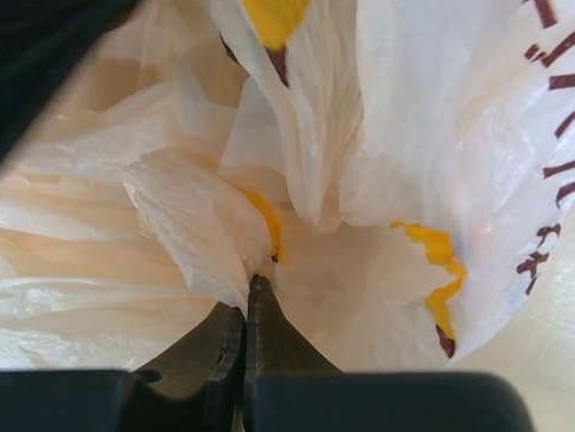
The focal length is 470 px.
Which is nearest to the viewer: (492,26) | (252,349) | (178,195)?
(252,349)

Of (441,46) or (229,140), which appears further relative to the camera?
(229,140)

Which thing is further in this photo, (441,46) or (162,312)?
(162,312)

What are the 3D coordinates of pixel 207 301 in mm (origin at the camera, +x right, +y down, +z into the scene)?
(-28, 30, 160)

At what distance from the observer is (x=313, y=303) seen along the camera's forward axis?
0.152 m

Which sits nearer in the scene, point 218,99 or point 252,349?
point 252,349

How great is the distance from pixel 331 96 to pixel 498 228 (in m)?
0.059

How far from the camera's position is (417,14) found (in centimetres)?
11.5

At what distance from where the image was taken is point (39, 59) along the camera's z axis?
79 millimetres

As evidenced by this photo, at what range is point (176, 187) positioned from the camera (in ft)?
0.461

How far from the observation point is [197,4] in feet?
0.452

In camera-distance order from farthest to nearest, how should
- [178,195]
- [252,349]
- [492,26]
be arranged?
[178,195] → [492,26] → [252,349]

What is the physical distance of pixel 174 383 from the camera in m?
0.069

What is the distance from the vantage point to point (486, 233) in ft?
0.433

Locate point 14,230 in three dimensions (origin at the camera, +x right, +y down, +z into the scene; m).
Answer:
(-0.106, 0.006, 0.175)

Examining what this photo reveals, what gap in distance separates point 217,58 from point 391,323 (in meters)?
0.097

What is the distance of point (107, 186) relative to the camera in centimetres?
15.9

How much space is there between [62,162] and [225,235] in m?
0.067

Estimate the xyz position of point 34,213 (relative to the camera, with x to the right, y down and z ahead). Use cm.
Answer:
(-9.2, -0.1, 16.5)

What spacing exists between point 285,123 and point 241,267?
0.044 m

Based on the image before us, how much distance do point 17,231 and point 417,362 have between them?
15.5 cm

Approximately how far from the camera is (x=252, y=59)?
121 millimetres
